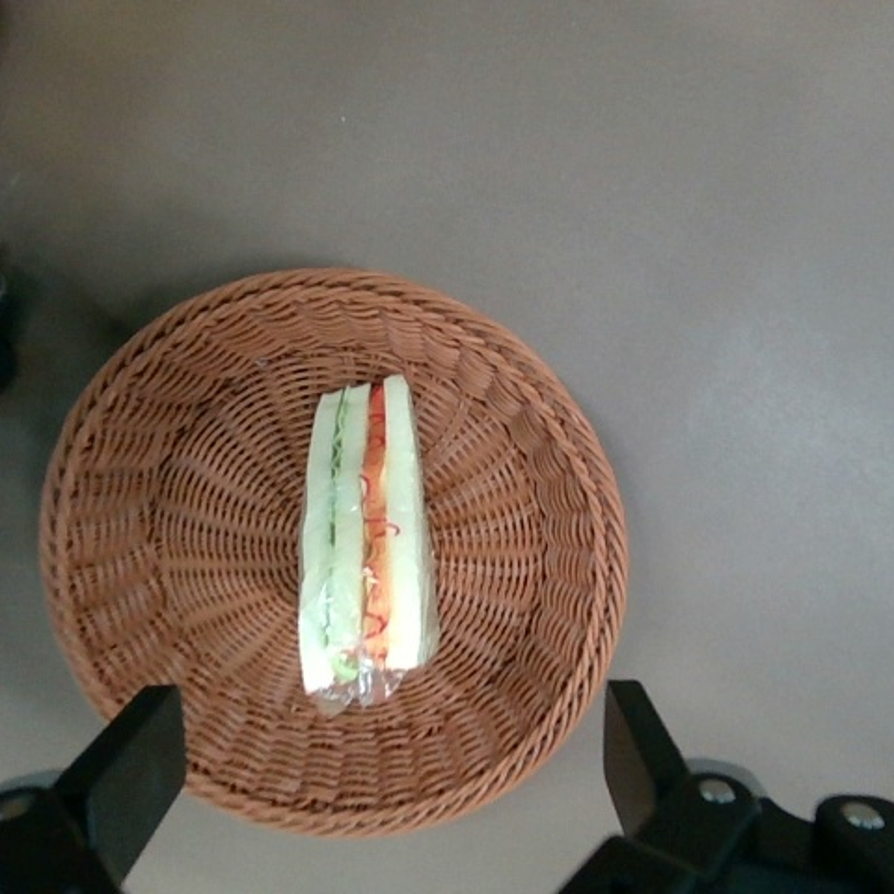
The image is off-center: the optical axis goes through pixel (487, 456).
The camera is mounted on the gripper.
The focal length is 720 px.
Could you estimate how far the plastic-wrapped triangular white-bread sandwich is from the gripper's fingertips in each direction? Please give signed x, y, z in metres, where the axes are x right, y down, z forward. (-0.036, 0.006, 0.129)
